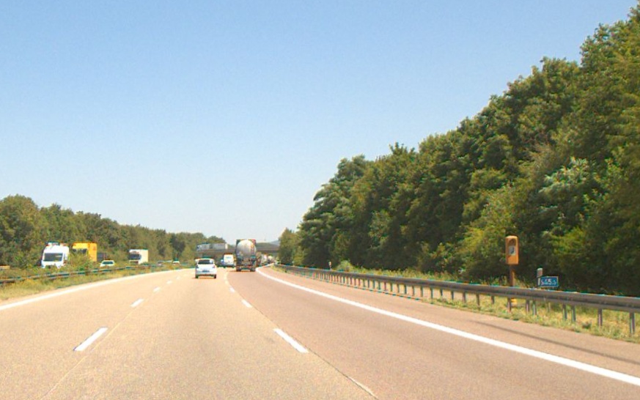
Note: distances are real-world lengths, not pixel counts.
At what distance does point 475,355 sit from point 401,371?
130 inches

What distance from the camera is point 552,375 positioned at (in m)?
16.1

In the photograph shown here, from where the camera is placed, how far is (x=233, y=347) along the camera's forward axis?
2036 cm

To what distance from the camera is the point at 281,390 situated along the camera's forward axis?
1389 centimetres

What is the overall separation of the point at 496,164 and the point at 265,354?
56.7 meters

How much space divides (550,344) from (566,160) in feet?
107

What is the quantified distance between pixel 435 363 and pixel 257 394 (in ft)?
16.1

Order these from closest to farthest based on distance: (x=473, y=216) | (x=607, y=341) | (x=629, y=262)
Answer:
1. (x=607, y=341)
2. (x=629, y=262)
3. (x=473, y=216)

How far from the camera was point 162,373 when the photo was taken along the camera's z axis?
15643 millimetres

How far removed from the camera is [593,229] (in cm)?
4425

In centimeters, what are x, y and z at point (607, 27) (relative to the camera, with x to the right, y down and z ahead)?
(1299, -745, 5572)

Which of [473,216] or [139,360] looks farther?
[473,216]

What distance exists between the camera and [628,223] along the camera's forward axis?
39.0 m

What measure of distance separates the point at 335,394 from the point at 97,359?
5.44 m

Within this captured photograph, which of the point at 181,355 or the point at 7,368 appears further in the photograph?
the point at 181,355

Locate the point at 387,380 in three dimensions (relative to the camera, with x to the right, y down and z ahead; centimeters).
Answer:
(85, 219, 1508)

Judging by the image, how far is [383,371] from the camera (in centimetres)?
1629

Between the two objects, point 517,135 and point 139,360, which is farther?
point 517,135

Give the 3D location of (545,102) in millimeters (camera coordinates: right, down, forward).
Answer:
(13198, -5400, 71454)

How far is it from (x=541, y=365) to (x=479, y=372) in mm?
1738

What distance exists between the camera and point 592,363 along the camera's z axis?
1802 cm

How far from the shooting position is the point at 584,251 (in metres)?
45.7

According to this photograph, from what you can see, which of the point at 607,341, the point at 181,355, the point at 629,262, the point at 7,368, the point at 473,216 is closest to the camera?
the point at 7,368
